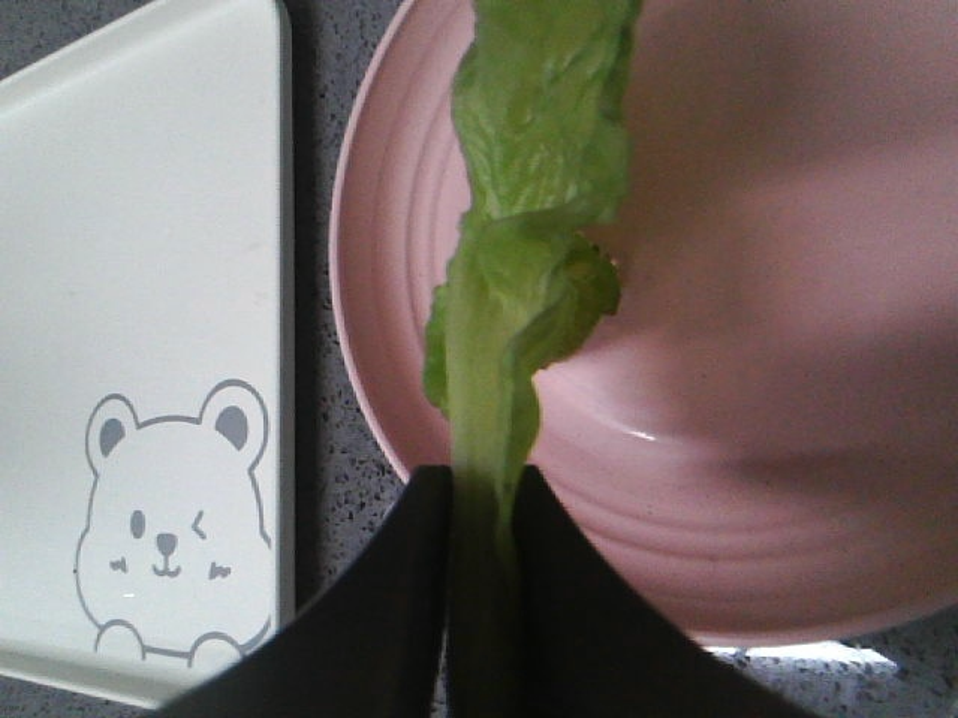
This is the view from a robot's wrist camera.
> Give the along-axis distance from the fingertip plane to the plate at <746, 442>. Give it in cm. Answer in JSON.
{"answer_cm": 4.7}
> is the plate at <746, 442> more right than the gripper fingers
Answer in JSON.
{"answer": true}
